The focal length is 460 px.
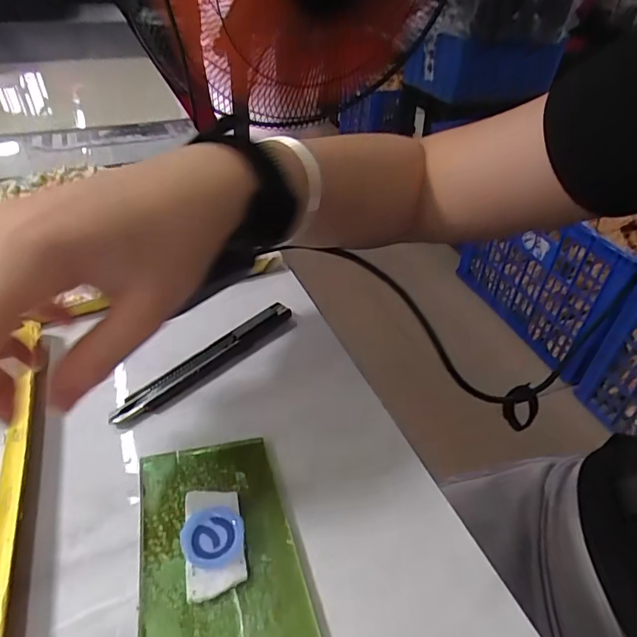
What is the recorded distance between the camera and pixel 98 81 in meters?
0.990

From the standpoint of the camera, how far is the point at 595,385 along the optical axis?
119.8 cm

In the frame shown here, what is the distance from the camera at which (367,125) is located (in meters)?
2.088

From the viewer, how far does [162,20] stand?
1.863 feet

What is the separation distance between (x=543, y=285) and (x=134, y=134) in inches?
46.20

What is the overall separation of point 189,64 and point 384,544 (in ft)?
1.932

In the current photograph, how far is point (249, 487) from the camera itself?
0.751 ft

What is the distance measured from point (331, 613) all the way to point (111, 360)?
0.138 m

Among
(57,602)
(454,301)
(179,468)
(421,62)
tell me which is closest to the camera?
(57,602)

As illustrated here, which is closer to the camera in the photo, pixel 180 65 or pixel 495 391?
pixel 180 65

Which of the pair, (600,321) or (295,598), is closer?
(295,598)

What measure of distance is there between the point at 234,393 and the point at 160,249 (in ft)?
0.415

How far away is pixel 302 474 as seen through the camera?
238mm

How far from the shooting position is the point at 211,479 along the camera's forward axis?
0.757 feet

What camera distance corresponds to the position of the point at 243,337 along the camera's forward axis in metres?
0.305

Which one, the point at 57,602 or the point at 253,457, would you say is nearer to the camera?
the point at 57,602

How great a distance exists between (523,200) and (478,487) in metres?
0.261

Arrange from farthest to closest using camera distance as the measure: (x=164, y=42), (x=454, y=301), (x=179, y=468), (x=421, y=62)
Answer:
(x=421, y=62), (x=454, y=301), (x=164, y=42), (x=179, y=468)

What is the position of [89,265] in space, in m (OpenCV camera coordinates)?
(-0.081, -0.019, 0.164)

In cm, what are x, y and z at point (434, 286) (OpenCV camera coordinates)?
(27.6, -7.6, 110.1)

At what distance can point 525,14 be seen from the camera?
5.376 ft

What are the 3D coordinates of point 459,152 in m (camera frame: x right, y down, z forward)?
(0.096, -0.113, 0.314)

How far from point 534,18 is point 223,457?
1939mm
